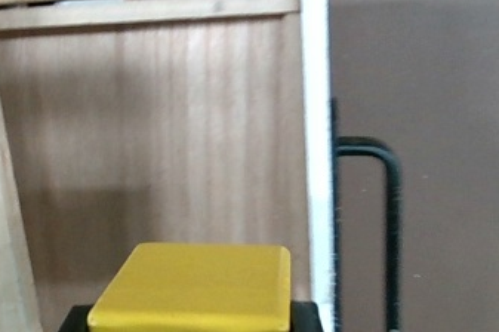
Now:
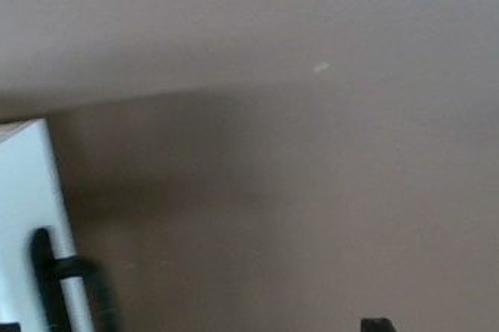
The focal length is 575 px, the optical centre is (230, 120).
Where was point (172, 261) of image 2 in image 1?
[370, 189]
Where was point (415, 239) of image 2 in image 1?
out of view
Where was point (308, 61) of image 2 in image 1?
out of view
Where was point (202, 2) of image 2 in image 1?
out of view
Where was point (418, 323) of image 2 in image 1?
out of view
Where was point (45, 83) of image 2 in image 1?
out of view
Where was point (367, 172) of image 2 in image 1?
out of view
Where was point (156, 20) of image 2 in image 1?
out of view
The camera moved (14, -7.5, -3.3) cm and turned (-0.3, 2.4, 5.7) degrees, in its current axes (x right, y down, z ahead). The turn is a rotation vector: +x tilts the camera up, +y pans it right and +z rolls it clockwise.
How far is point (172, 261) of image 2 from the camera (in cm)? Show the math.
Match in image 1: (370, 189)
Lens distortion: small
Without the rotation = (370, 189) rotated by (0.3, -2.4, -5.7) degrees = (351, 172)
Parallax in x = 351 − 172 = 179 px
Pixels from centre = 351 − 230 = 121 px
Depth = (focal length × move right − pixels from centre × move ahead) ÷ parallax = (575 × 14 − 121 × (-3.3)) ÷ 179 = (8050 − (-399.3)) ÷ 179 = 8449.3 ÷ 179 = 47.2 cm
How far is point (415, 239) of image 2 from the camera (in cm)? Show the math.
Match in image 1: out of view, so can't triangulate
Estimated depth ≈ 43.8 cm
